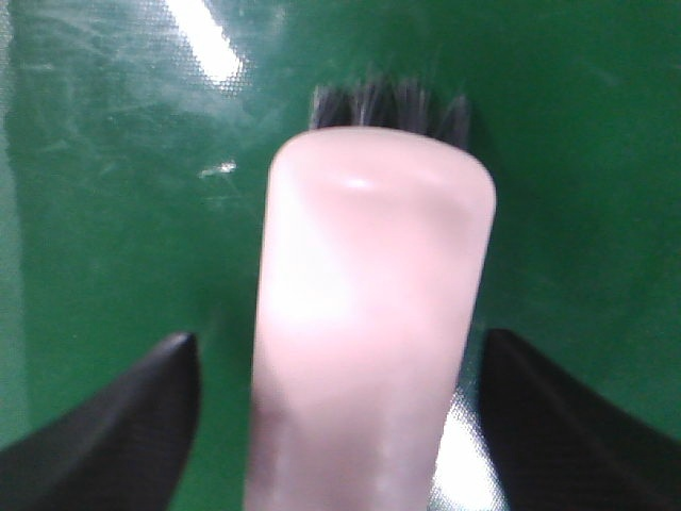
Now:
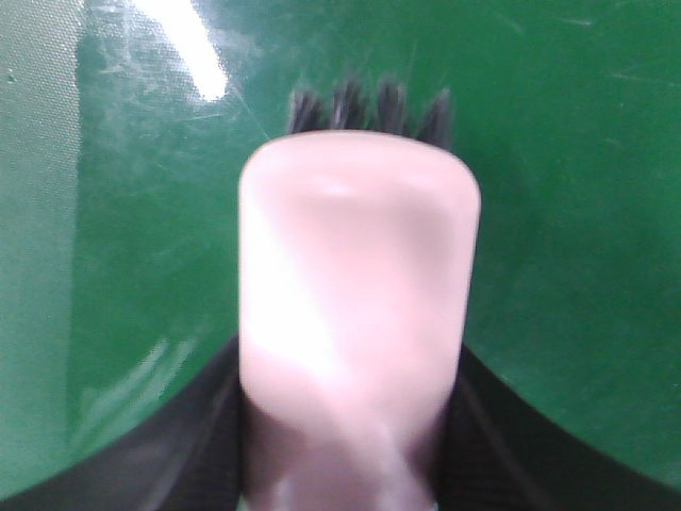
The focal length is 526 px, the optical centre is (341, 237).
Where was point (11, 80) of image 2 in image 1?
out of view
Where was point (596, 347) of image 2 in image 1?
out of view
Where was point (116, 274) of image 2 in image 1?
[83, 388]
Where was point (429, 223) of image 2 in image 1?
moved
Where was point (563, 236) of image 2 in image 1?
[659, 343]
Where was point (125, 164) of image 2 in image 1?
[83, 260]
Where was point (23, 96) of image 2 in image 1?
out of view
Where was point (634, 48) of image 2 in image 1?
out of view
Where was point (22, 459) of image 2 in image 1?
out of view
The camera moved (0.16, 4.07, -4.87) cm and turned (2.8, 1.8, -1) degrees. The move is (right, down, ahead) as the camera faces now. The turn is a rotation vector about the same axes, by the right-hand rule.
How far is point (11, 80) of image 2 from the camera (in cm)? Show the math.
Same point in image 1: out of view, so can't triangulate
Estimated depth: about 19.4 cm
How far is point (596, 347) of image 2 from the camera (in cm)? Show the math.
Same point in image 1: out of view, so can't triangulate
Estimated depth: about 21.9 cm
